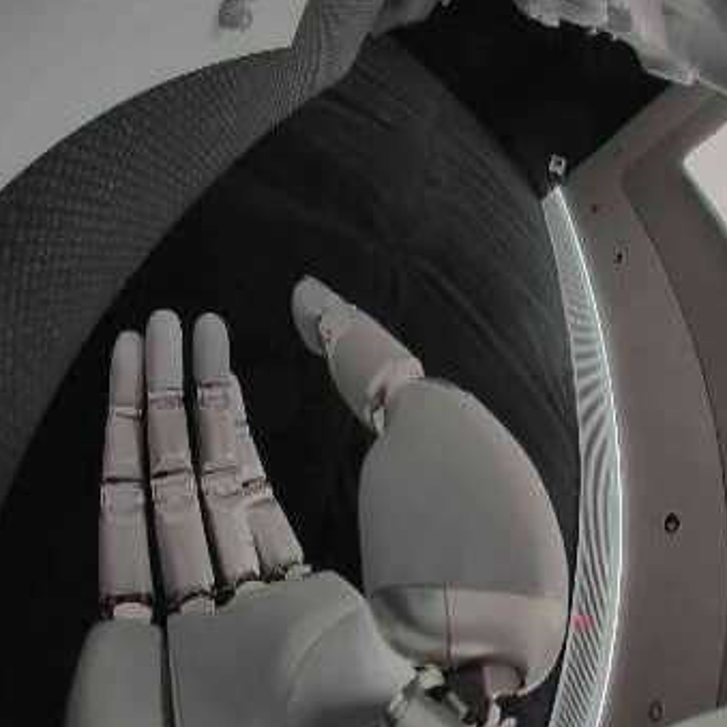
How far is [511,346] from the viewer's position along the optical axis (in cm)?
113.6

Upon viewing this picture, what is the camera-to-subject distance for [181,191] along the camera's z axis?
0.237m

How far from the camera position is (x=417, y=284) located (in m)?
0.940

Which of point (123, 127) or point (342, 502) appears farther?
point (342, 502)

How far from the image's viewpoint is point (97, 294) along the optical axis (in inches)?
6.70

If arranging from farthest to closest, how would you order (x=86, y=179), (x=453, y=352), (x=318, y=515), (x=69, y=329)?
(x=453, y=352)
(x=318, y=515)
(x=69, y=329)
(x=86, y=179)

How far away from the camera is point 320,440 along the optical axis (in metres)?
0.583

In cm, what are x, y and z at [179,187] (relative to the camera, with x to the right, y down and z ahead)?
(-17.1, -14.5, 22.9)

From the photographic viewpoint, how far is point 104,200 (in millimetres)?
136

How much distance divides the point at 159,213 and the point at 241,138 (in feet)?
0.489

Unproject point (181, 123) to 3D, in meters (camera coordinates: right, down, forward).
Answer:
(-0.139, -0.165, 0.180)

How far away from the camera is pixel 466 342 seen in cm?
96.8

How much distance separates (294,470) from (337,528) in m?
0.127

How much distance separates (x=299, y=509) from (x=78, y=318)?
45.0 centimetres

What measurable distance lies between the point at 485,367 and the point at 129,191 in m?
1.018

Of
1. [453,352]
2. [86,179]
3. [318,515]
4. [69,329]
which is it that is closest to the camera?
[86,179]

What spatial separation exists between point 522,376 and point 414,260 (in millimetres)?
572

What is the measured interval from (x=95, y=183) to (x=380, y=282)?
0.772 meters

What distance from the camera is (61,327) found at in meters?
0.135

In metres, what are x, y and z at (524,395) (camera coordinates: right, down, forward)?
(0.636, 0.085, 1.063)

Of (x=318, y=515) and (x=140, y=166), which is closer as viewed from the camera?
(x=140, y=166)

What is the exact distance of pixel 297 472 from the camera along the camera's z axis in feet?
1.750

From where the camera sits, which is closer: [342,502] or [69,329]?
[69,329]
